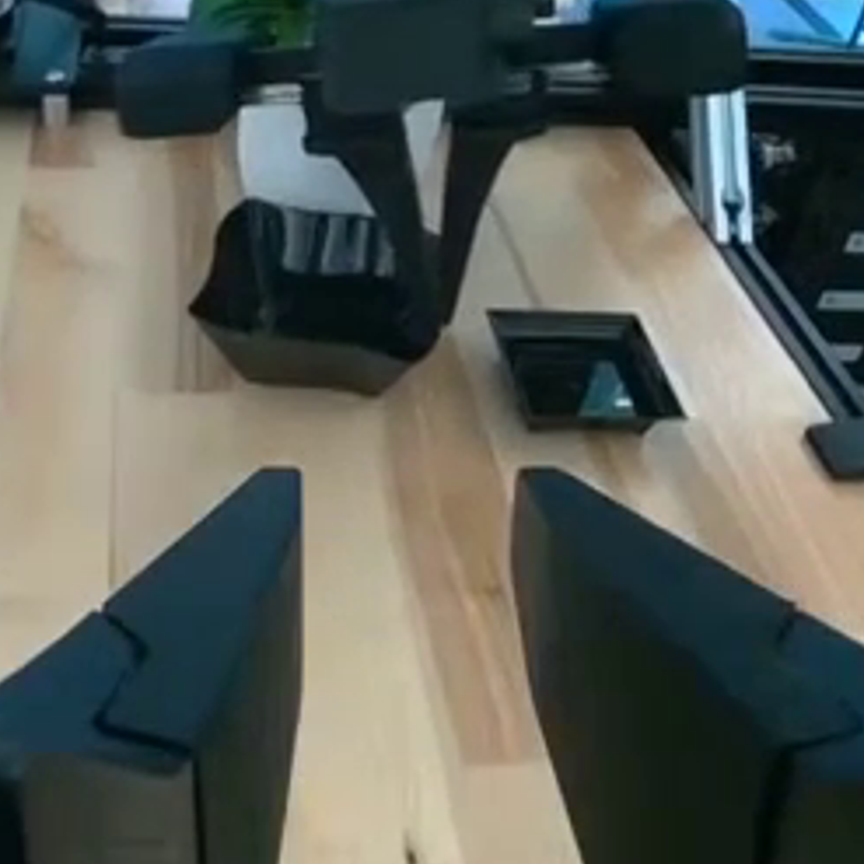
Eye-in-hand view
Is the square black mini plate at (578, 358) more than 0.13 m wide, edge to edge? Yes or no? no
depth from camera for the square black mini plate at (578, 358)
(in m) about 0.440 m
